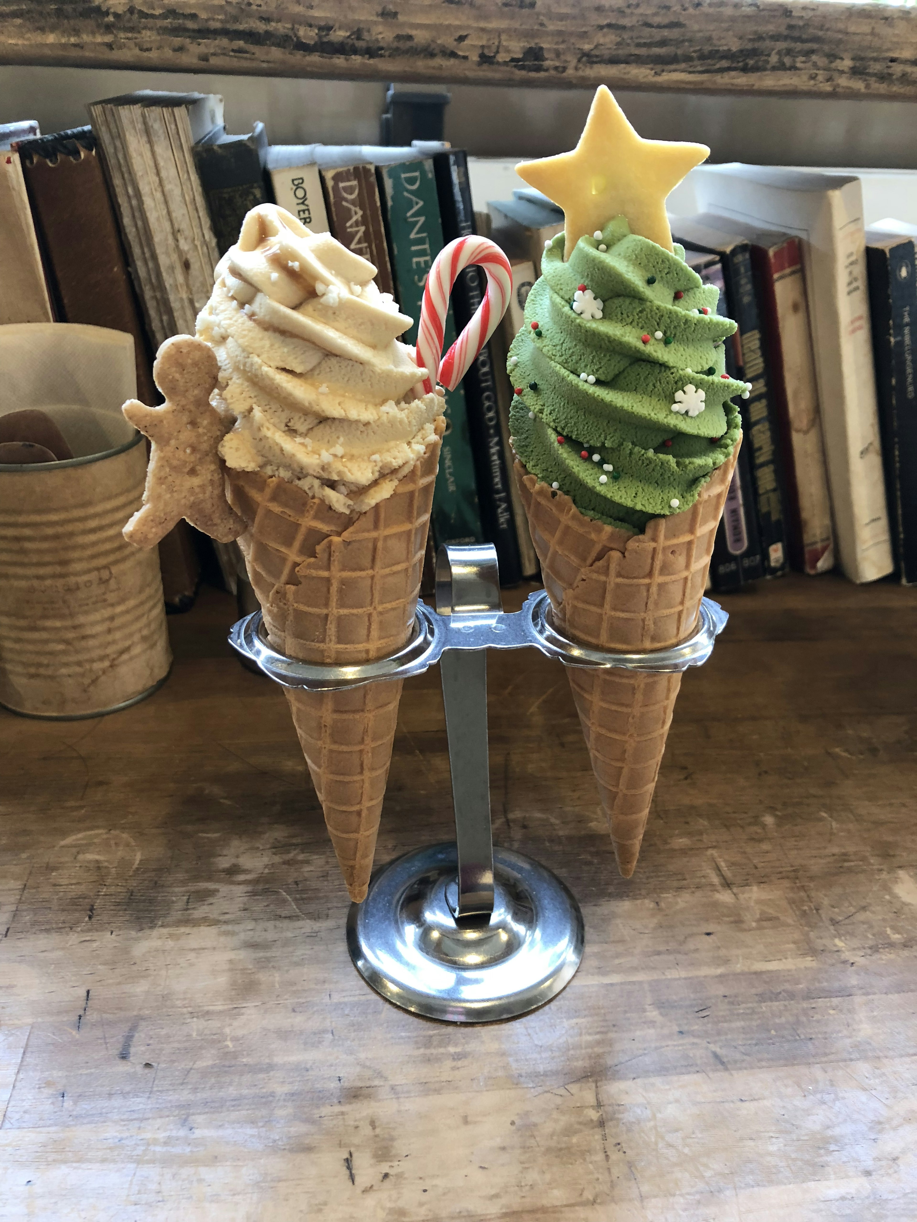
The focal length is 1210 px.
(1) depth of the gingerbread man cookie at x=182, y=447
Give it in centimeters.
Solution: Roughly 37.4 centimeters.
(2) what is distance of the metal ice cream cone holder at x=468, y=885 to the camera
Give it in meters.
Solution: Roughly 0.463 meters.
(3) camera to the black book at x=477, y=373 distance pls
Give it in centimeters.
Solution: Roughly 61.7 centimeters.
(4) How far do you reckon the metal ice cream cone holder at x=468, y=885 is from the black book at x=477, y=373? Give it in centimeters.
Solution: Roughly 27.3 centimeters.
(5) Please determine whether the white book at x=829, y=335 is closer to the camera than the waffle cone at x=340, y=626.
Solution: Nope.
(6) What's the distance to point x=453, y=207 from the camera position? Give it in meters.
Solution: Roughly 0.582 meters.
